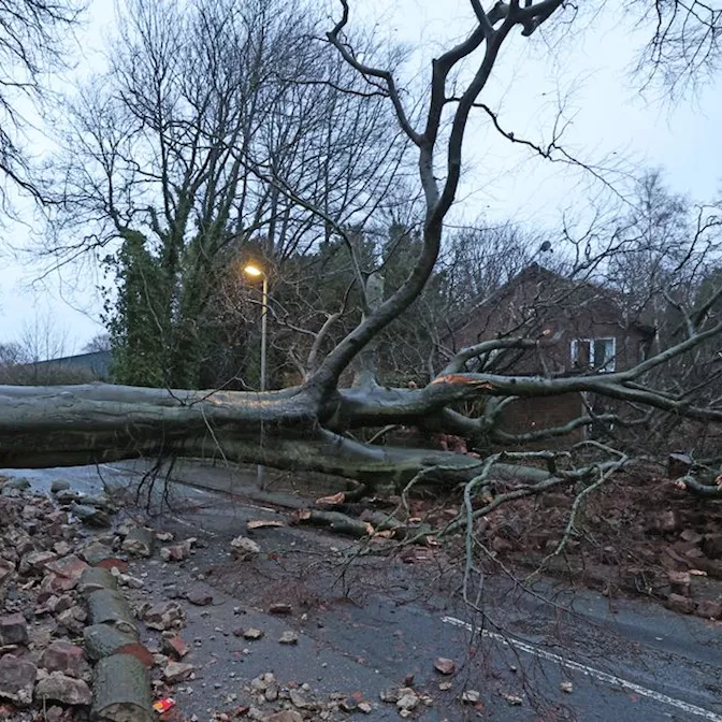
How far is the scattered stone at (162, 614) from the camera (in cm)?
447.7
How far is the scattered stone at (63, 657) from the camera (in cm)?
327.0
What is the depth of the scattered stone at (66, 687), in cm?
296.3
